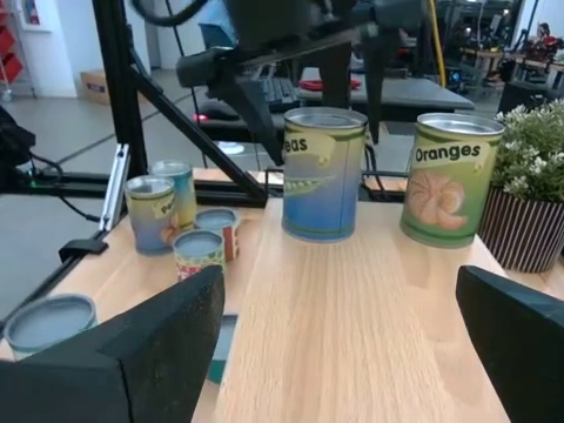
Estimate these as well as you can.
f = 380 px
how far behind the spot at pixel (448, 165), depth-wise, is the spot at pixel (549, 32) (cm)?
~400.1 cm

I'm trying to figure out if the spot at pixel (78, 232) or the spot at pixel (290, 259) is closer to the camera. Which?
the spot at pixel (290, 259)

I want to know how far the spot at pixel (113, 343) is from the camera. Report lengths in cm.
~6.4 cm

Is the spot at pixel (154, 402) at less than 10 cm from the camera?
yes

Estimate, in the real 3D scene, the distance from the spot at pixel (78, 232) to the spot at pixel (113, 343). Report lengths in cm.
~251.7 cm

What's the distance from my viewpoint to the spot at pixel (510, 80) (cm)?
~451.6 cm

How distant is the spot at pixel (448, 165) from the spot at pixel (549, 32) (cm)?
~546.9 cm

